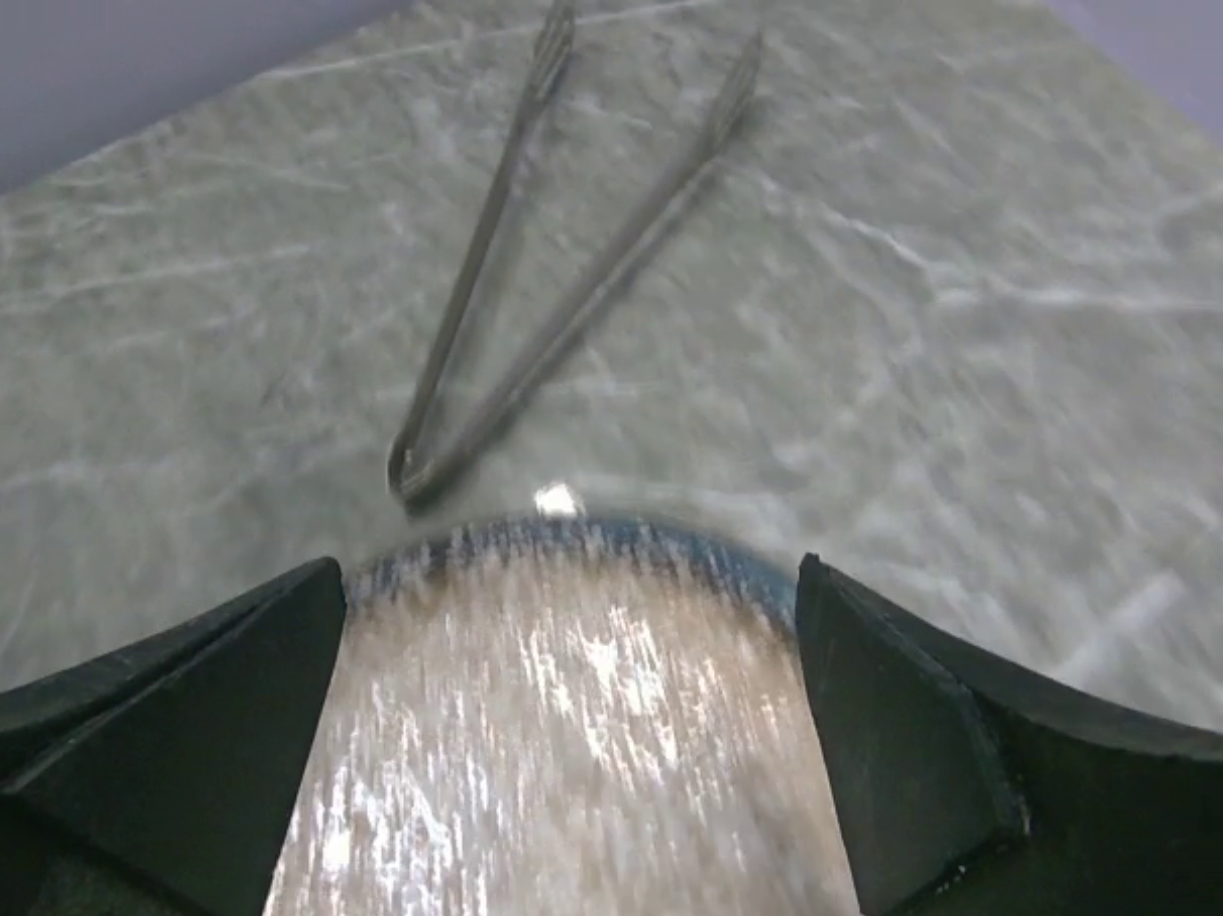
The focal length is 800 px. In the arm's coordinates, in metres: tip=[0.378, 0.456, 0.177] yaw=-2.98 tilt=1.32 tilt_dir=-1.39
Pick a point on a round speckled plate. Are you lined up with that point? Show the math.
Round speckled plate: at (566, 767)
Spot straight below the gripper: (620, 710)
Error right in the picture ≈ -0.019 m
Error up in the picture ≈ -0.019 m
Picture right, in the arm's axes = (cos(yaw), sin(yaw)) = (cos(-2.98), sin(-2.98)) = (-0.987, -0.161)
Picture up, in the arm's axes = (-sin(yaw), cos(yaw)) = (0.161, -0.987)
Move = error right * picture right + error up * picture up = -0.019 * (-0.987, -0.161) + (-0.019) * (0.161, -0.987) = (0.016, 0.022) m
Goal = tip + move = (0.378, 0.456) + (0.016, 0.022) = (0.394, 0.478) m
Distance to move = sqrt(0.016^2 + 0.022^2) = 0.027 m
Lined up (within 0.02 m)? 0.027 >= 0.02, so no
